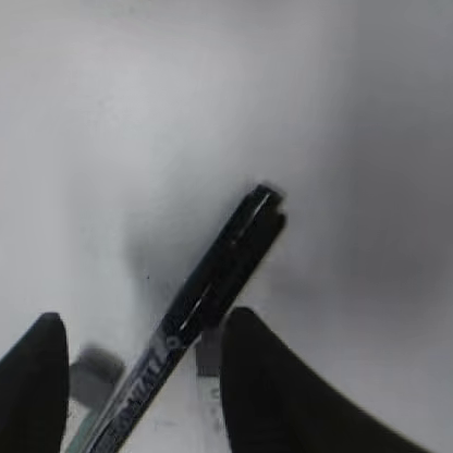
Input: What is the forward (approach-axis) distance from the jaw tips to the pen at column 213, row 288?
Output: 0.032 m
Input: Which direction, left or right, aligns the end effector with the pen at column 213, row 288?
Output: right
